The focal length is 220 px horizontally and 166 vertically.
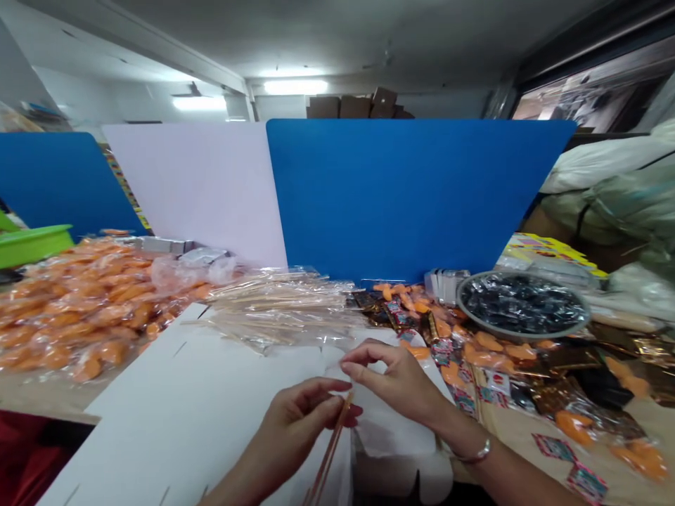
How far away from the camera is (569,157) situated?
108.6 centimetres

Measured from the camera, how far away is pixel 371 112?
326.3cm

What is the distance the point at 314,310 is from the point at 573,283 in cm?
84.7

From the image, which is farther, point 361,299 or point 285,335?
point 361,299

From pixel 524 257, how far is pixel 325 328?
91.7 cm

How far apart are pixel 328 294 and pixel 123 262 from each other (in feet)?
1.98

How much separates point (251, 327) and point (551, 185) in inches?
64.98

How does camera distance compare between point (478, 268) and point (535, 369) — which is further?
point (478, 268)

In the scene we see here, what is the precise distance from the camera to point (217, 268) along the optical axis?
623 millimetres

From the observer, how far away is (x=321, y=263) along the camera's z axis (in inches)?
26.59

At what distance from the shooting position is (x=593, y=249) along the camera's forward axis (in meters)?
1.21

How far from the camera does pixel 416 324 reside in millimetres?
559

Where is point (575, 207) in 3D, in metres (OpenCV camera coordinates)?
(1.196, -0.303, 1.091)

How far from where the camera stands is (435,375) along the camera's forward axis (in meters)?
0.44

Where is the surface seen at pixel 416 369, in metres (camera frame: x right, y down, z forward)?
(0.086, 0.168, 0.240)

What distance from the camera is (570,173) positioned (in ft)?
3.42

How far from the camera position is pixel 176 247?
0.71m

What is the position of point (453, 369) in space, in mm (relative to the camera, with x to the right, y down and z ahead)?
(249, 332, 472)

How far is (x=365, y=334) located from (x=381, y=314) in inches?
3.90

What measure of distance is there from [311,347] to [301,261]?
1.018 ft
